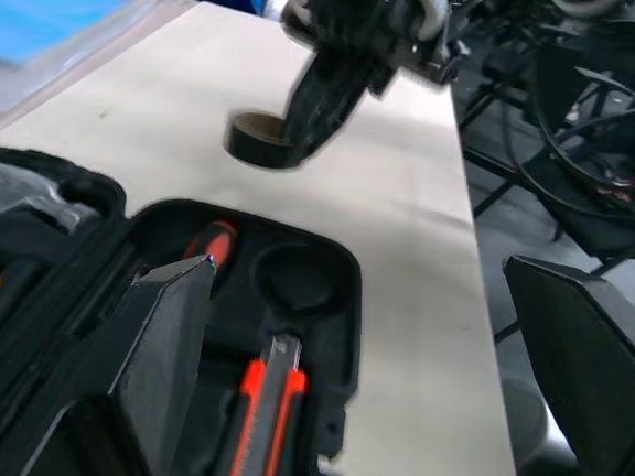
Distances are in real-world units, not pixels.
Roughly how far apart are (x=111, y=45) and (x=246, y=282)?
0.379 meters

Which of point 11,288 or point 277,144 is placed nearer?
point 11,288

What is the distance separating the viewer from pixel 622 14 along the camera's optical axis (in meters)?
0.268

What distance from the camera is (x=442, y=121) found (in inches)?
20.08

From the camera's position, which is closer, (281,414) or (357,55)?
(281,414)

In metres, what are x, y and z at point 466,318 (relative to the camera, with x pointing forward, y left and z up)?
(0.278, -0.097, -0.053)

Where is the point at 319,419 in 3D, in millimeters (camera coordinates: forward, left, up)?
(182, -1, -77)

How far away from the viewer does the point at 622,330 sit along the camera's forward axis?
6.6 centimetres

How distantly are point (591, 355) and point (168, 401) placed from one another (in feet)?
0.237

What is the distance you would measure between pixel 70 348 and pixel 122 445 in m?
0.145

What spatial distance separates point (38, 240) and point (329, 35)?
18.5cm

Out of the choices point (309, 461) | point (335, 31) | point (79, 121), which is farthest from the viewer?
point (79, 121)

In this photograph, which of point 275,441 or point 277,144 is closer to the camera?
point 275,441

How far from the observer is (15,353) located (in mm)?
175

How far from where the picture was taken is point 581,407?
0.073m

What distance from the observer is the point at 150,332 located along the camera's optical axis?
0.068 meters

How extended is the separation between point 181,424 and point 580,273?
0.265 ft

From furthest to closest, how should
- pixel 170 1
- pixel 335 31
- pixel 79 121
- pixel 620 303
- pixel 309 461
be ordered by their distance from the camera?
pixel 170 1
pixel 79 121
pixel 335 31
pixel 309 461
pixel 620 303

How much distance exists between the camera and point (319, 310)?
0.237 metres

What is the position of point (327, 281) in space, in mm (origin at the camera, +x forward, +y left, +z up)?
(255, -6, -26)

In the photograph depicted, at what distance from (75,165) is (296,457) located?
0.699 ft

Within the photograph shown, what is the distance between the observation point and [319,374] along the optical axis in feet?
0.671

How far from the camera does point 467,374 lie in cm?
24.6
